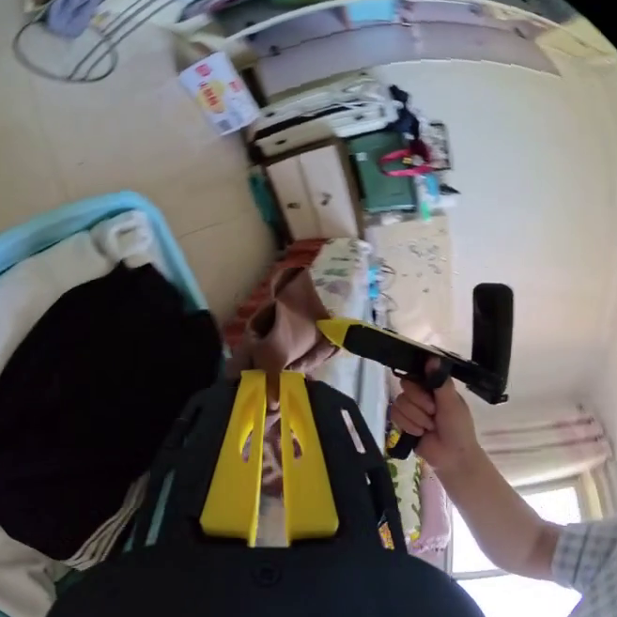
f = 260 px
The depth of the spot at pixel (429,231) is 158.7 cm.
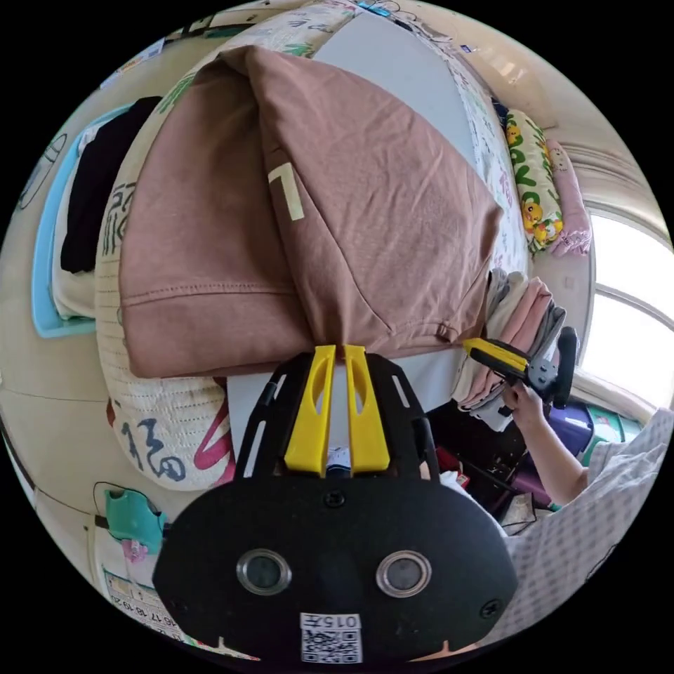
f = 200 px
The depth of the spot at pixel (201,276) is 10.5 cm.
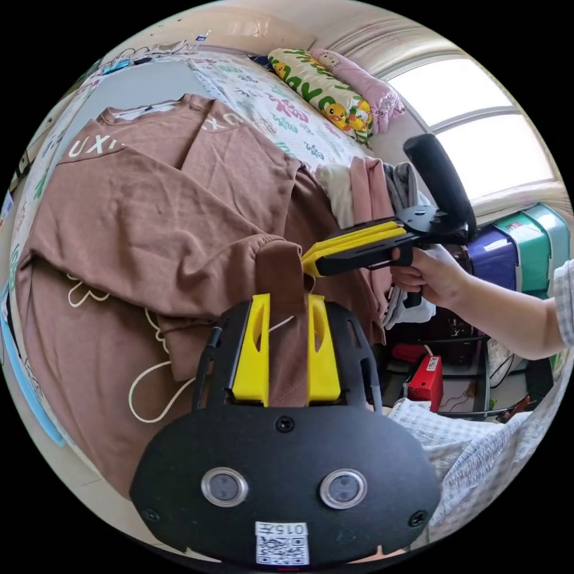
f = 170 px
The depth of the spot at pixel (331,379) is 6.5 cm.
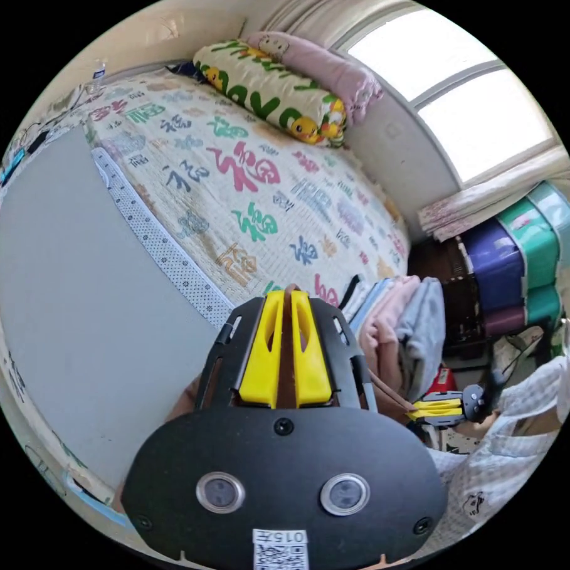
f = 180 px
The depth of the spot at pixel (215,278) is 27.2 cm.
